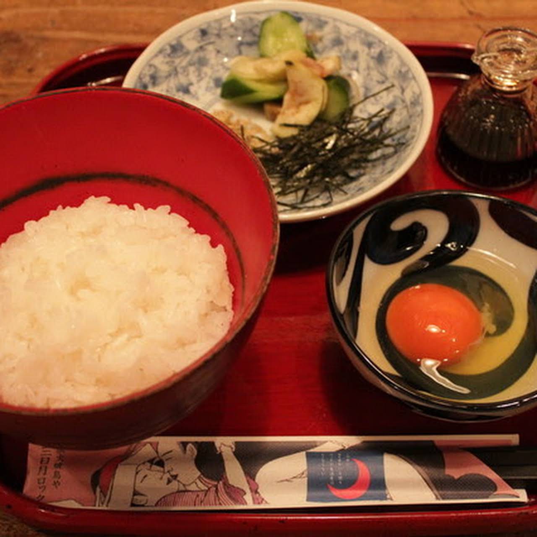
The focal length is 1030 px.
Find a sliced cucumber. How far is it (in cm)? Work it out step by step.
Location: (251, 90)
Edges: (220, 89), (285, 90)
Apparent size = sqrt((285 - 220)**2 + (90 - 89)**2) = 65 px
Actual size ~ 3.3 cm
Depth = focal length * actual size / apparent size = 1030 * 3.3 / 65 = 52.3 cm
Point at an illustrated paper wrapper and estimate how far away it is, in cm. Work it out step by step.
Location: (271, 473)
Edges: (27, 476), (515, 483)
Apparent size = sqrt((515 - 27)**2 + (483 - 476)**2) = 488 px
Actual size ~ 17.7 cm
Depth = focal length * actual size / apparent size = 1030 * 17.7 / 488 = 37.4 cm
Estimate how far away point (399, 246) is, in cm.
44.1
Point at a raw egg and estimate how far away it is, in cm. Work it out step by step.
Location: (433, 323)
Edges: (386, 316), (483, 329)
Apparent size = sqrt((483 - 386)**2 + (329 - 316)**2) = 98 px
Actual size ~ 3.9 cm
Depth = focal length * actual size / apparent size = 1030 * 3.9 / 98 = 41.0 cm
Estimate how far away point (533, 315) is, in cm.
41.9
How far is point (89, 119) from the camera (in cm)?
38.6
